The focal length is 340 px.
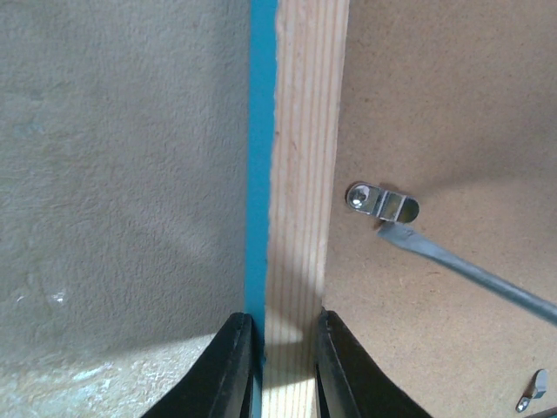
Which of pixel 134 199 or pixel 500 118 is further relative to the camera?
pixel 500 118

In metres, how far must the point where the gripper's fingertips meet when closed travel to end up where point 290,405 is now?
0.02

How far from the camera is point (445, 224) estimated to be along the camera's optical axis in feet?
0.35

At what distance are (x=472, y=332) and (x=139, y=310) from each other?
121mm

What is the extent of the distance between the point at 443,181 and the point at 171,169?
7.8 centimetres

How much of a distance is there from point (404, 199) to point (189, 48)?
68mm

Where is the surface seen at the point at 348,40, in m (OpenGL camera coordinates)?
(0.016, 0.040, -0.080)

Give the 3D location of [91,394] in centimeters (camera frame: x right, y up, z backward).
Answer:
(-5.2, -5.1, -9.3)

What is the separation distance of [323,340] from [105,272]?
56mm

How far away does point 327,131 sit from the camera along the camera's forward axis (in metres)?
0.07

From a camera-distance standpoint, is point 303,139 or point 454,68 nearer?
point 303,139

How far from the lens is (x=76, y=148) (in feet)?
0.24

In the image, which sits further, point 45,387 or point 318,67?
point 45,387

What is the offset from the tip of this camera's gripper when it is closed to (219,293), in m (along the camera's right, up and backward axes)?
(-0.018, 0.010, -0.001)

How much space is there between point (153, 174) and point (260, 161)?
2.6cm

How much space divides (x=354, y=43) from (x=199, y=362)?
0.256ft

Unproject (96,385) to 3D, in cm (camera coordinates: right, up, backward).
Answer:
(-5.1, -4.8, -9.3)

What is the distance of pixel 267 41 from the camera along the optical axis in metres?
0.07

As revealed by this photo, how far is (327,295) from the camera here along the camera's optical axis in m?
0.10

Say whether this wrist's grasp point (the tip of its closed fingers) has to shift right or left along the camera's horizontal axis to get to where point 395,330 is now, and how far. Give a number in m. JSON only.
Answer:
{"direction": "right", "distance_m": 0.038}

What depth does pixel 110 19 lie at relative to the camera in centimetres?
7.0

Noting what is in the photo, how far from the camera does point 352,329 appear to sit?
4.33 inches

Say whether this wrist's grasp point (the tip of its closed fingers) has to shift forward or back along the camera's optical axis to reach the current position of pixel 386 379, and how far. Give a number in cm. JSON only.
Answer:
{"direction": "back", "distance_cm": 3.7}

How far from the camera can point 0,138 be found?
0.228 ft

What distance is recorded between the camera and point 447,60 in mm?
91
